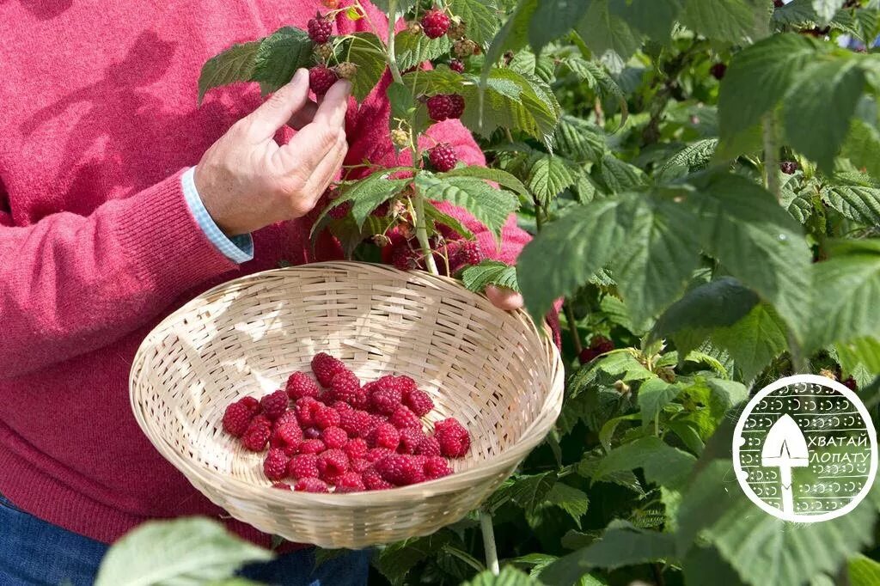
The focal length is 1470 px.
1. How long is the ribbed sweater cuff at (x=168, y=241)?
Roughly 0.09 m.
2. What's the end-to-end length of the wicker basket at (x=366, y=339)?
Roughly 0.37 m.
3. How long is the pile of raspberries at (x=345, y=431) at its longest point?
Roughly 0.21 m.
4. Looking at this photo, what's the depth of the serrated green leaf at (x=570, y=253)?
Roughly 0.87 m.
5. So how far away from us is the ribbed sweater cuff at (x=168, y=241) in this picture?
Roughly 1.16 m.
